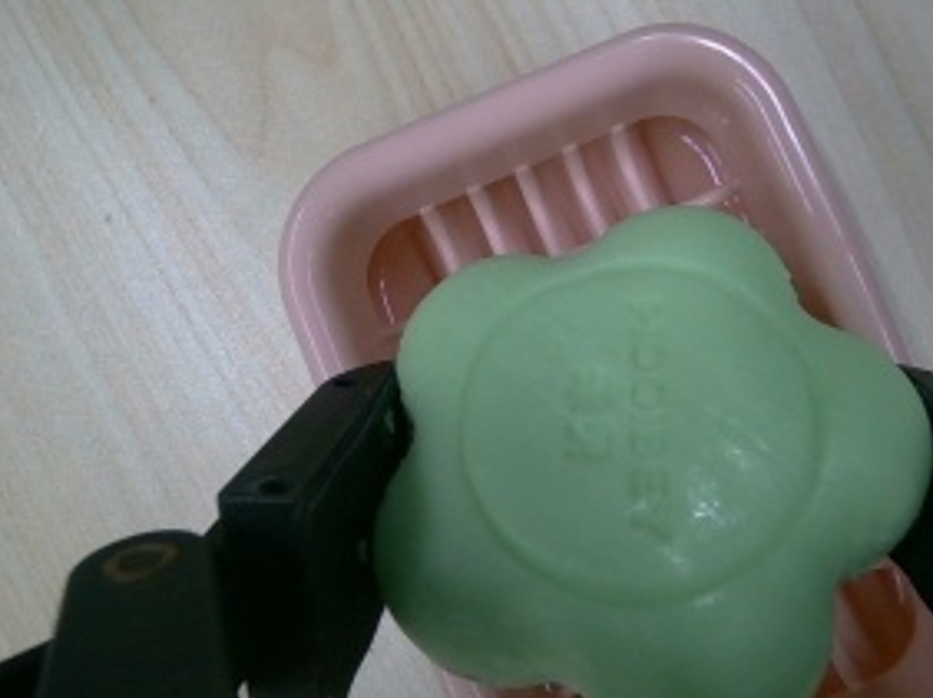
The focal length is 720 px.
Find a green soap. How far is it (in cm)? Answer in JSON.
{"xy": [666, 461], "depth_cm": 7.1}
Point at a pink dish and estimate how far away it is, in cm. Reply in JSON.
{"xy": [656, 124], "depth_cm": 12.3}
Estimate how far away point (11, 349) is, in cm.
14.4
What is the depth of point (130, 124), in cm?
14.5
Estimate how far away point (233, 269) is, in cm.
14.4
